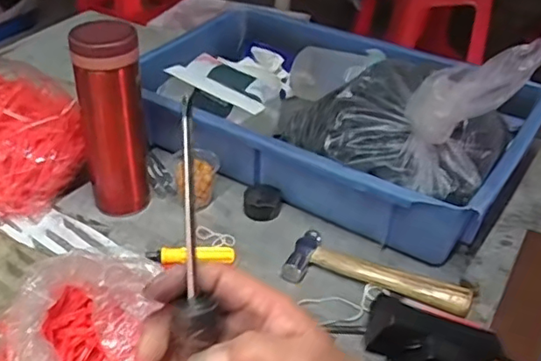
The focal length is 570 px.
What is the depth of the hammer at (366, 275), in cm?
51.2
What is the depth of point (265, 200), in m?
0.586
